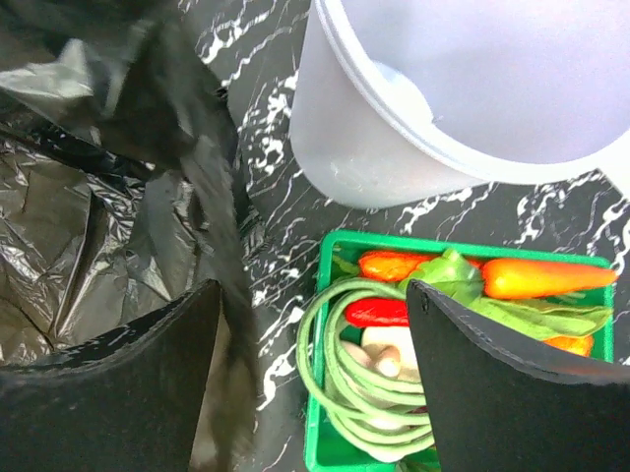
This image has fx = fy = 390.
<question>Are both of these false from the camera's view: 'the leaf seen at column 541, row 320 is right of the gripper' and 'the gripper is left of the leaf'?
Options: yes | no</question>
<answer>no</answer>
<question>Which side edge of the frame is the carrot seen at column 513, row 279 closest to: right or left?
Options: left | right</question>
<answer>right</answer>
<question>Which side edge of the image is the leaf close to, left or right?
Options: right | left</question>
<answer>right</answer>
